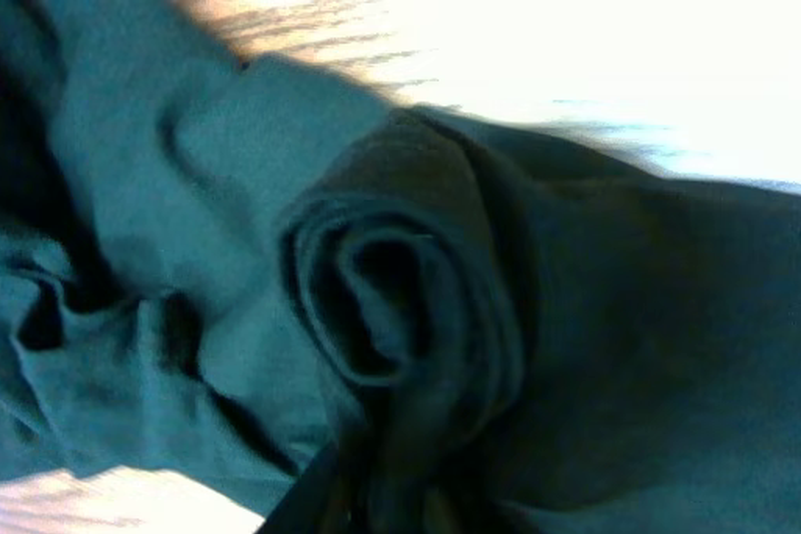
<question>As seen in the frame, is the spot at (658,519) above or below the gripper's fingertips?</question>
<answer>In the frame, the spot at (658,519) is below the gripper's fingertips.</answer>
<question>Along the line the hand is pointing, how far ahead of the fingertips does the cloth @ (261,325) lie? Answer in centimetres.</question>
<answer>Around 7.9 cm to go.</answer>
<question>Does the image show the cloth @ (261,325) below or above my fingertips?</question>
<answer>The cloth @ (261,325) appears above the fingertips in the image.</answer>
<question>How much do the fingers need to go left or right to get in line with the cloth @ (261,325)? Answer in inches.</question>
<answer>From here, 1.7 in left.</answer>
